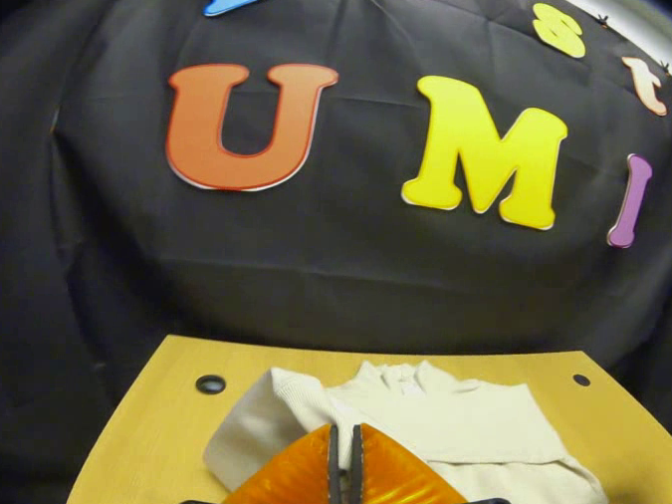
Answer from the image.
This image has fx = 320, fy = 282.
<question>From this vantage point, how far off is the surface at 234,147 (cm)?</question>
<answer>approx. 51.7 centimetres</answer>
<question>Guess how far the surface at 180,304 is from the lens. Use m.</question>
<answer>approx. 0.586 metres</answer>
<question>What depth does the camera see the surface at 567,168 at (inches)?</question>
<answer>approx. 20.4 inches</answer>
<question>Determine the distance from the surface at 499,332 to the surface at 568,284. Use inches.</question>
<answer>approx. 8.5 inches</answer>
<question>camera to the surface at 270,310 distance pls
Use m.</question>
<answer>approx. 0.596 metres</answer>
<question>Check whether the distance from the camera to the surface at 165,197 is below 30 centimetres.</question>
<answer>no</answer>
